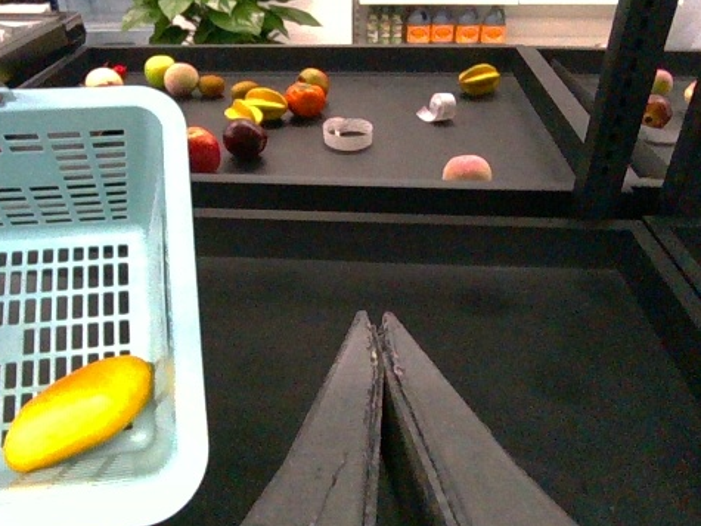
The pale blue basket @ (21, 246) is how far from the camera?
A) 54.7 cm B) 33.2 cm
A

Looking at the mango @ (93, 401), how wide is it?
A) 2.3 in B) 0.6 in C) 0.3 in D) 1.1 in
A

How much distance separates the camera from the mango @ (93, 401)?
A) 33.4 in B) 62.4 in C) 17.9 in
C

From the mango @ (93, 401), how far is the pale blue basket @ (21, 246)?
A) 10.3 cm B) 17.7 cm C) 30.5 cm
B

